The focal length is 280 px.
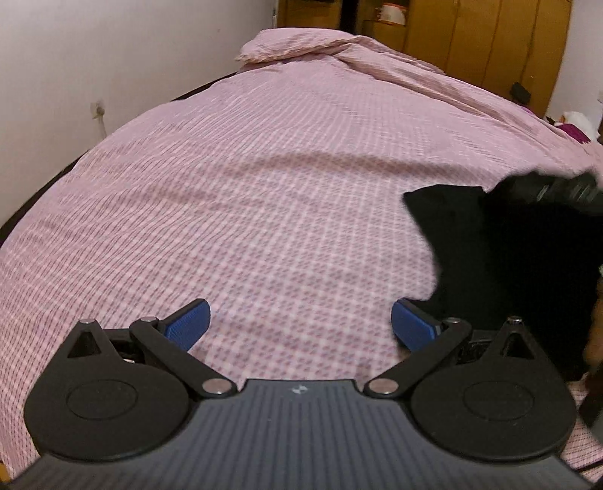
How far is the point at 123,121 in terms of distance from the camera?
4.109ft

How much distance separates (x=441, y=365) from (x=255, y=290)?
15.5cm

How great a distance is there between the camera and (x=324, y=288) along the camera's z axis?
0.21 m

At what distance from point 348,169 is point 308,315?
0.20m

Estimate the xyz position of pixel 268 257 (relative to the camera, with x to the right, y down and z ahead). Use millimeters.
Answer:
(-26, 16, 228)

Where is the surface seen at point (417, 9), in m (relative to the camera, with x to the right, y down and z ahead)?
(1.038, -2.019, 1.718)

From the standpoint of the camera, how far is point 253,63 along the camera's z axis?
804 millimetres

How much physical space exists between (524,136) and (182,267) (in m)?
0.97

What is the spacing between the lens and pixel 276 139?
0.36m

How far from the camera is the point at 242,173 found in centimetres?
30.2

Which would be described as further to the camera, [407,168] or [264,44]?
[264,44]

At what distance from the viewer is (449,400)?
0.164 feet

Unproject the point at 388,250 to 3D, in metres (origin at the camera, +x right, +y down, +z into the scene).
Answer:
(0.079, 0.011, 0.247)

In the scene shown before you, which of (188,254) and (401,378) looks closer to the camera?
(401,378)

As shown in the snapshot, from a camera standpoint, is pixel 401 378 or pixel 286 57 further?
pixel 286 57

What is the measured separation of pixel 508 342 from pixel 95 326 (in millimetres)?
147

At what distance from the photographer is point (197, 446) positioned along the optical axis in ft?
0.13

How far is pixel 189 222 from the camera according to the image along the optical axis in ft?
0.82

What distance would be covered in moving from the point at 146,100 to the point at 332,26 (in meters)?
1.95

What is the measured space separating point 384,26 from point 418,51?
402 millimetres

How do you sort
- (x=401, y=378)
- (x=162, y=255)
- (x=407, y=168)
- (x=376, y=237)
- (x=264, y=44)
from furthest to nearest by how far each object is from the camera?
(x=264, y=44) → (x=407, y=168) → (x=376, y=237) → (x=162, y=255) → (x=401, y=378)

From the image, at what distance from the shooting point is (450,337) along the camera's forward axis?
0.264 feet

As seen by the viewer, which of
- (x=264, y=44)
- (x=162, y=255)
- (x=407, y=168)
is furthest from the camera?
(x=264, y=44)
